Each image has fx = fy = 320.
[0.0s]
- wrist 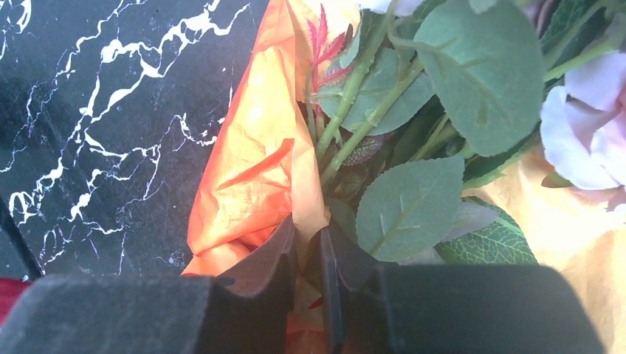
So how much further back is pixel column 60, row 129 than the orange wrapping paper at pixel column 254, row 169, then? ~0.098 m
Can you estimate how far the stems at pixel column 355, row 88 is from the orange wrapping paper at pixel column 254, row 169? ~0.055 m
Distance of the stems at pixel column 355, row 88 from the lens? ~0.114 m
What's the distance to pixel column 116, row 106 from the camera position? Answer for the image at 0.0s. ~0.213 m
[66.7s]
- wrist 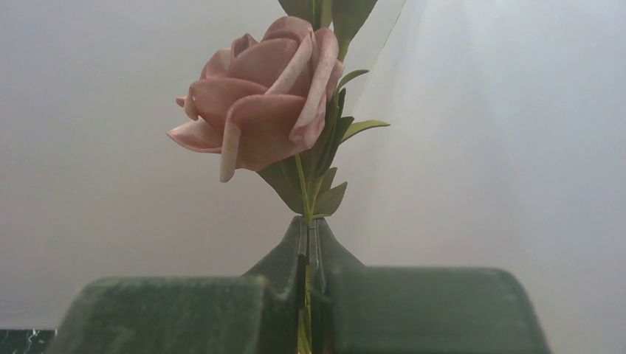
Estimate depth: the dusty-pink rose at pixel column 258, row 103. ~0.084 m
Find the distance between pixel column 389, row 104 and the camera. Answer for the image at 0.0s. ~0.110 m
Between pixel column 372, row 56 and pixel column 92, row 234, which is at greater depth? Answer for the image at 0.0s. pixel column 92, row 234
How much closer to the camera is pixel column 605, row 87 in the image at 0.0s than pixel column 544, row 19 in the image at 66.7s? 0.205 m
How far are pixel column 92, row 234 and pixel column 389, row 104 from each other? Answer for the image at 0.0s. ~0.243 m
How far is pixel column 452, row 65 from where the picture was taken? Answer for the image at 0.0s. ~0.077 m
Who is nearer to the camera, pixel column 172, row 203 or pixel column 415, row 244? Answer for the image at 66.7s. pixel column 415, row 244
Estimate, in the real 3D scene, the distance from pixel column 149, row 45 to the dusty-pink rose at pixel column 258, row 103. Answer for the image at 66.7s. ~0.504 m
